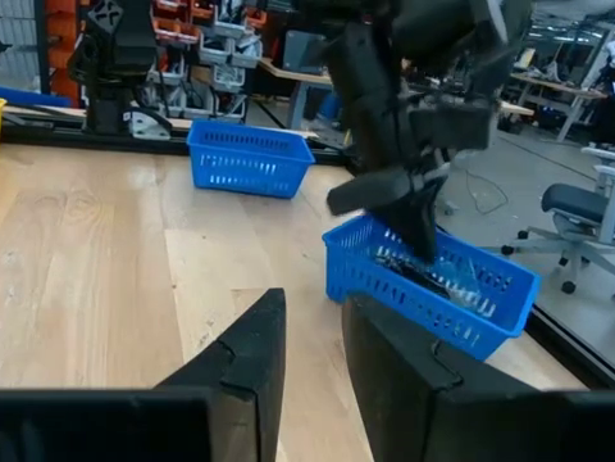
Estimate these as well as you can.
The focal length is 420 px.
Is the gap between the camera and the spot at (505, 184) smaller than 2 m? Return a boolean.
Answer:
False
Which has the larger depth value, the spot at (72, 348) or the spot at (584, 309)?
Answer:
spot at (584, 309)
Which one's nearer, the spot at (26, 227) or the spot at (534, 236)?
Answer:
spot at (26, 227)
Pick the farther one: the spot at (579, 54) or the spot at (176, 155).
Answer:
spot at (579, 54)
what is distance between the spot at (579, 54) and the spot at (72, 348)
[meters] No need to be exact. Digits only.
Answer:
5.2
